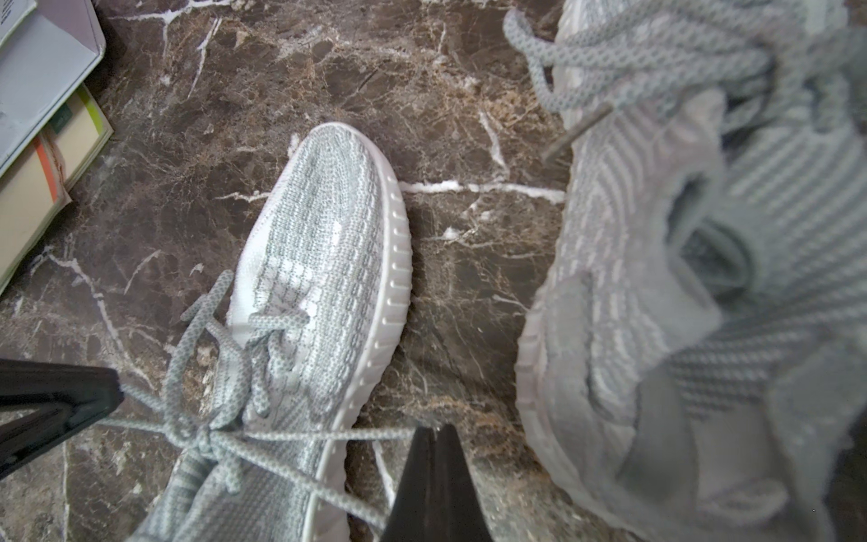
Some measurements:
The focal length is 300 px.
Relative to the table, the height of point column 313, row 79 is 0 cm.
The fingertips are 5 cm off the table.
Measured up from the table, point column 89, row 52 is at 2 cm.
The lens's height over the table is 15 cm.
